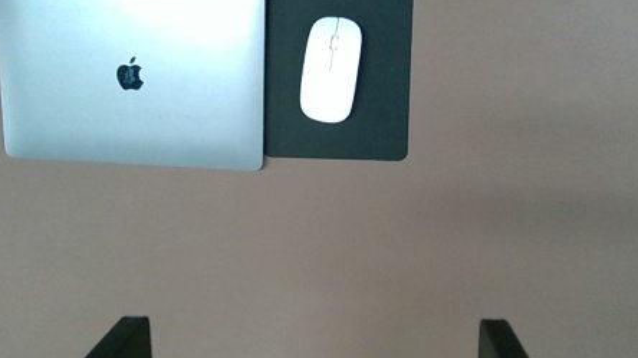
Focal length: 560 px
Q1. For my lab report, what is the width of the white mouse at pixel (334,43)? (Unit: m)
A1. Something like 0.058 m.

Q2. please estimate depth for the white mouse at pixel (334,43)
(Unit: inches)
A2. Looks like 23.3 in.

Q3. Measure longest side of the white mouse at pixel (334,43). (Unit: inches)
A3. Approximately 4.4 in.

